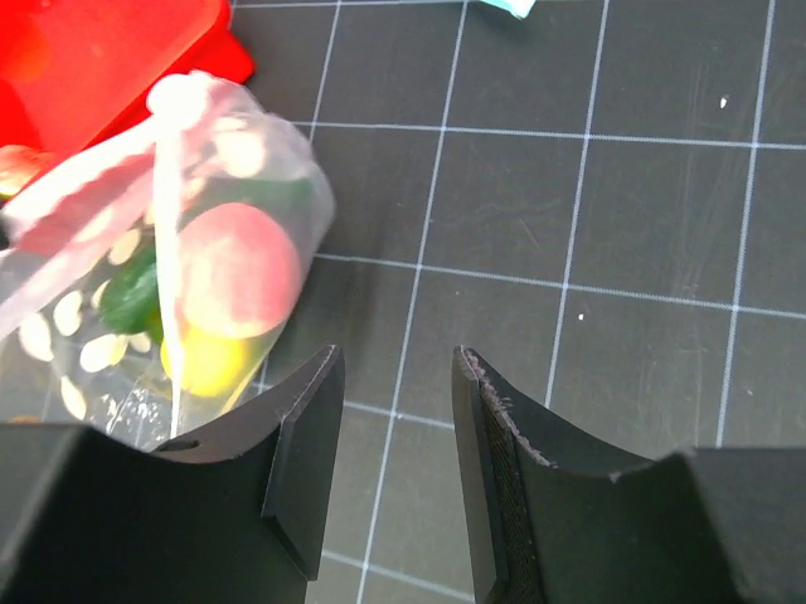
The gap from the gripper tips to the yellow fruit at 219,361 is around 164 mm.
